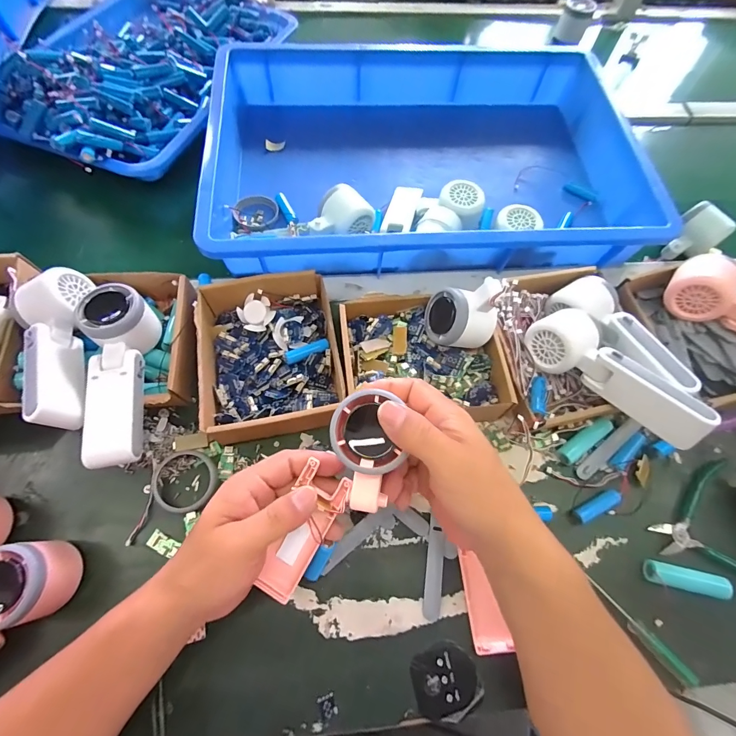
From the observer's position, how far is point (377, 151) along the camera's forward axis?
0.580 m

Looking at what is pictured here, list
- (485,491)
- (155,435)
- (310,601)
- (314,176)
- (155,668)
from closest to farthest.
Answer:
(485,491) → (155,668) → (310,601) → (155,435) → (314,176)

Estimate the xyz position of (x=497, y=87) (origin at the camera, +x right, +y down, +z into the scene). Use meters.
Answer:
(0.211, -0.455, 0.603)

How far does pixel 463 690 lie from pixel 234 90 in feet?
2.580

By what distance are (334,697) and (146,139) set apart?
26.71 inches

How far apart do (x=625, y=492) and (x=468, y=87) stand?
630 millimetres

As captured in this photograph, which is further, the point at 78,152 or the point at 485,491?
the point at 78,152

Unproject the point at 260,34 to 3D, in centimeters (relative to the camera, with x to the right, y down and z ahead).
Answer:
(-19.0, -58.7, 65.3)

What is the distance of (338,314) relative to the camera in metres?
0.398

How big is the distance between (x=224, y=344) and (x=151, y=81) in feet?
1.487

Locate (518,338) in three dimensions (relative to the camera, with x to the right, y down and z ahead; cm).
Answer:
(16.1, -3.1, 39.8)

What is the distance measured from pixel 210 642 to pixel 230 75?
70.1 cm

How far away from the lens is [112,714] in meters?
0.253

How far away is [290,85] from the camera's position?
58.7cm

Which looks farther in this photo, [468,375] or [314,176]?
[314,176]

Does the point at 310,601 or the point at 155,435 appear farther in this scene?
the point at 155,435

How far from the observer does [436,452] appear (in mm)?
232

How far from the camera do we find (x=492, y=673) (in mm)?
311

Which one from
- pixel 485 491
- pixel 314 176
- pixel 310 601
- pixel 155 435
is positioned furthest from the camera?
pixel 314 176

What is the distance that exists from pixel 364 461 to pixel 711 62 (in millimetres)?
1344

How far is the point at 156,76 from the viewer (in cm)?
55.9

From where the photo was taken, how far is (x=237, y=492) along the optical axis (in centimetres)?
26.7

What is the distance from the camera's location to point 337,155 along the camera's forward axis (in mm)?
572
